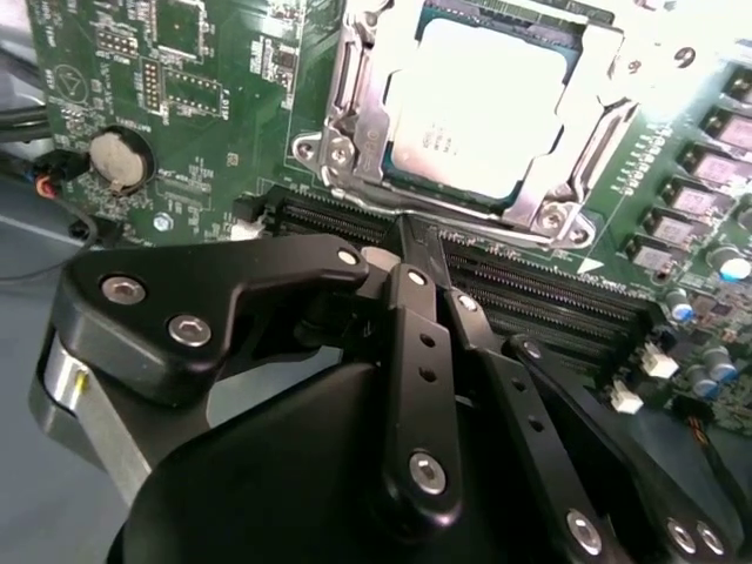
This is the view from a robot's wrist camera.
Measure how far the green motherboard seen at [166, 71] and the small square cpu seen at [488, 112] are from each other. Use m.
0.104
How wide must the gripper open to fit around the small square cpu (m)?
0.049
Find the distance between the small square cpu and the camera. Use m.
0.130
